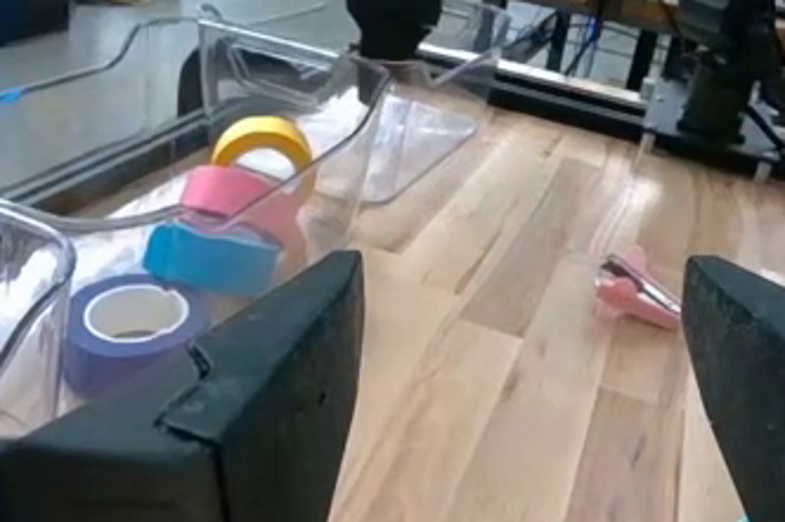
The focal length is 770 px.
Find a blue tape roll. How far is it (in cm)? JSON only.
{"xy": [135, 317], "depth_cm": 33.4}
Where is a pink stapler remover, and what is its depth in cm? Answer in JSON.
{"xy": [634, 296], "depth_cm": 45.6}
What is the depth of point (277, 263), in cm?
40.2
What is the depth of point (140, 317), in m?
0.334
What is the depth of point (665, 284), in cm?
50.0
